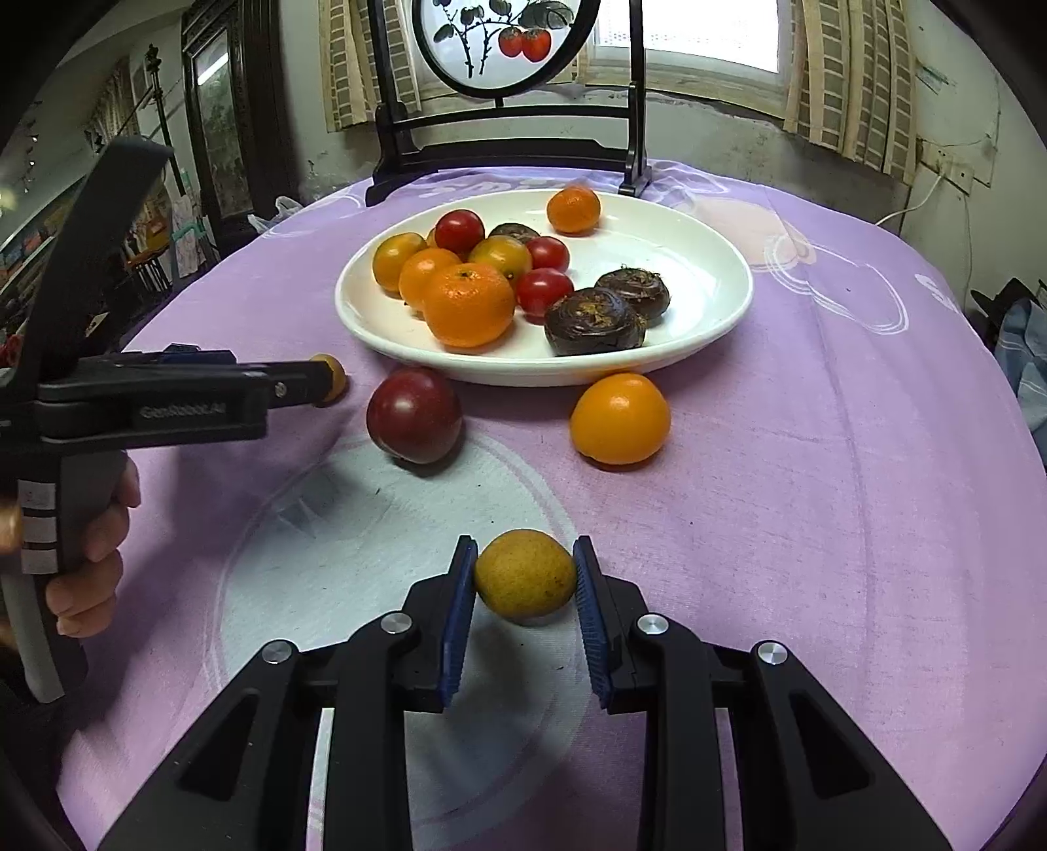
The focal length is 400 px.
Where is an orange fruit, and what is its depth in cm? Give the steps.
Location: (619, 419)
Edges: (576, 451), (662, 394)
Span in pixels = √((662 − 576)² + (451 − 394)²) = 103 px
Physical span ≈ 3.9 cm
Depth = focal length × physical span ÷ span in pixels = 400 × 3.9 ÷ 103 = 15.1 cm
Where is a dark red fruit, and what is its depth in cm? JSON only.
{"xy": [413, 414], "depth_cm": 14.4}
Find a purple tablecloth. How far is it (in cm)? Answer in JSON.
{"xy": [817, 458], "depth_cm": 15.1}
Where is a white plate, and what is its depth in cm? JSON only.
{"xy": [712, 261], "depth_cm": 22.9}
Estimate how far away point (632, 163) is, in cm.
33.9
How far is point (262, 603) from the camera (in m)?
0.126
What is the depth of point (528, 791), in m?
0.086
